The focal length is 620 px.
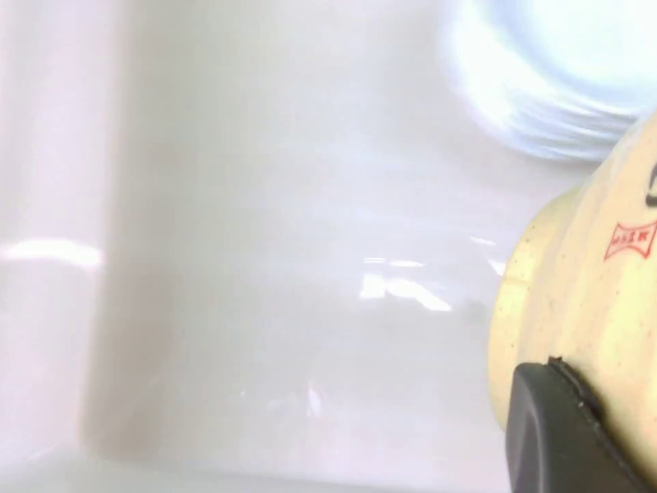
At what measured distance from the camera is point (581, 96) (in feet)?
1.067

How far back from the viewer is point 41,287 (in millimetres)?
352

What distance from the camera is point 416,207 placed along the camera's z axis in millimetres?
392

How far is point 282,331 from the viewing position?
0.361 metres

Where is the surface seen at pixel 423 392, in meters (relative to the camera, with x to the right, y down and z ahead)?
(0.056, 0.086, 0.361)

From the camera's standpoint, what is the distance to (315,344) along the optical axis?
0.361 m

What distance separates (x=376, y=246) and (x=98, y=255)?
163 mm

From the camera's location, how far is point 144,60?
398mm

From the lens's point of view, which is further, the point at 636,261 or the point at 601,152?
the point at 601,152

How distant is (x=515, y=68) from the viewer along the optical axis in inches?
13.13

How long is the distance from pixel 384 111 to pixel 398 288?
120 mm

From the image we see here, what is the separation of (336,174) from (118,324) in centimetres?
15.8

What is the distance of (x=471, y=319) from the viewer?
0.376 m

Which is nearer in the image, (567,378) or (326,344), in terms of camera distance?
(567,378)

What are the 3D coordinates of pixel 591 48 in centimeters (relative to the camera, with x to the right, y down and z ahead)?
(14.9, -11.2, 35.1)

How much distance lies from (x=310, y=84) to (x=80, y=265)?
18.2 centimetres

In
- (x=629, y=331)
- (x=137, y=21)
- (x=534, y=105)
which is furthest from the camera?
(x=137, y=21)

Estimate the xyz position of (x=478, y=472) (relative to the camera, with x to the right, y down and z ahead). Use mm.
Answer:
(86, 130, 353)

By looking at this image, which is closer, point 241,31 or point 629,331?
point 629,331

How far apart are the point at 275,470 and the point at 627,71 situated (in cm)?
29.6

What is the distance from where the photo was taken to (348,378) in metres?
0.358

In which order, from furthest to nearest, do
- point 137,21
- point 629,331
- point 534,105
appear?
point 137,21
point 534,105
point 629,331
